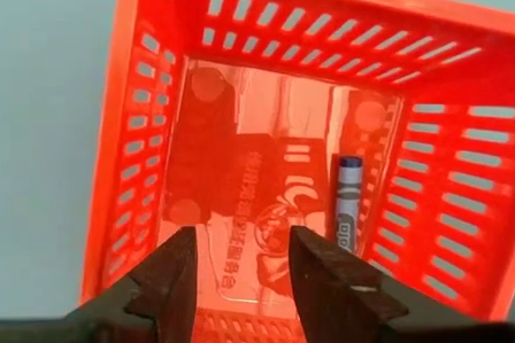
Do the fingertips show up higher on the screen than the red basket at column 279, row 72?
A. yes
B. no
B
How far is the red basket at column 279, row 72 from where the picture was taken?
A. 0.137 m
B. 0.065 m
A
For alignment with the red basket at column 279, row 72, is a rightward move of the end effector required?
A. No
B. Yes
B
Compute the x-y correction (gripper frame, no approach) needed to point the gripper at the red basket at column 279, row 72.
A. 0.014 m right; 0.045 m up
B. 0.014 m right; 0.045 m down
A
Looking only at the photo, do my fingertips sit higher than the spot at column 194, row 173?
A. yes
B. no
B
